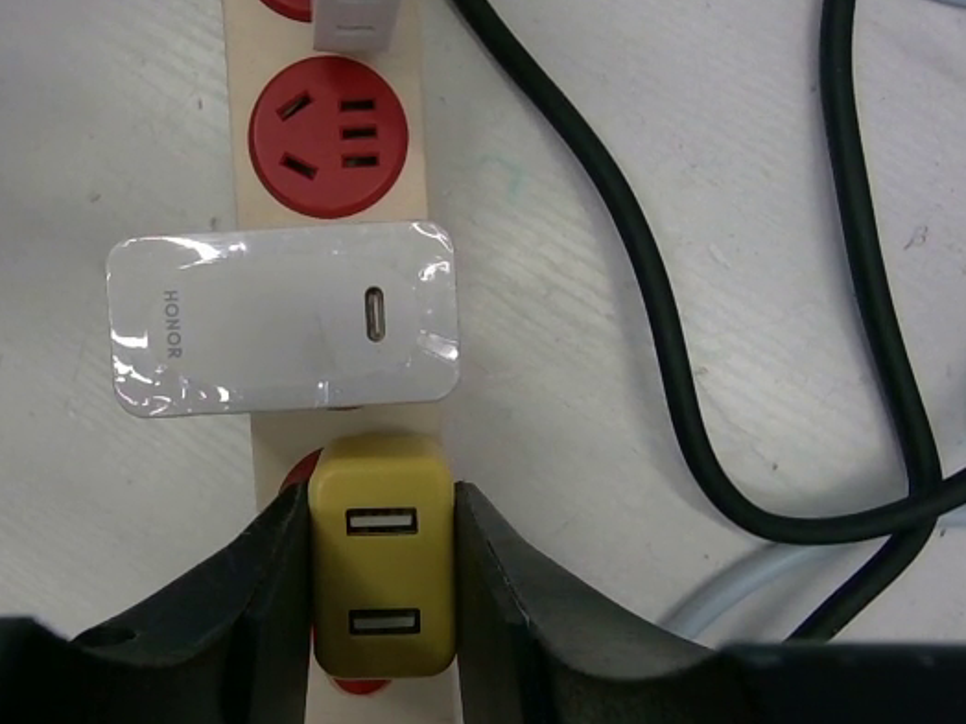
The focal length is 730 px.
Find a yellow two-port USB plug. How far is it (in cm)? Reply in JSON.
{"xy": [380, 584], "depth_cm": 12.5}
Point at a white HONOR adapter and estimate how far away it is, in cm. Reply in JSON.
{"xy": [282, 319], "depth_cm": 11.1}
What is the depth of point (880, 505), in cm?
18.8
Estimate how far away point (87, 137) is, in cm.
20.3
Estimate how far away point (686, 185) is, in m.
0.19
